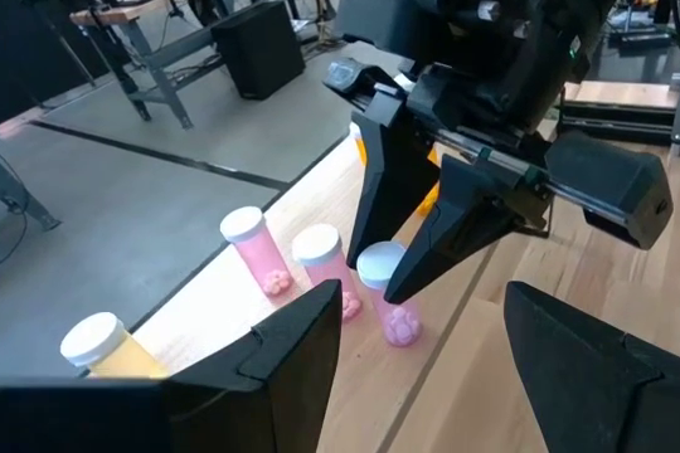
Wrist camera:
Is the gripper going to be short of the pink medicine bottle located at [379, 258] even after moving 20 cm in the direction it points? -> No.
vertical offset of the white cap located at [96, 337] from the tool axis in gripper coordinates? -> 0.062 m down.
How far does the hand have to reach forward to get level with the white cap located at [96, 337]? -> 0.071 m.
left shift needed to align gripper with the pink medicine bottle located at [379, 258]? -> Yes.
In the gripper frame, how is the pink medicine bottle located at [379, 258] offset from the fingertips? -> 0.018 m to the left, 0.026 m down, 0.088 m forward.
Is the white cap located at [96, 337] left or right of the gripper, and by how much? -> 0.156 m to the left.
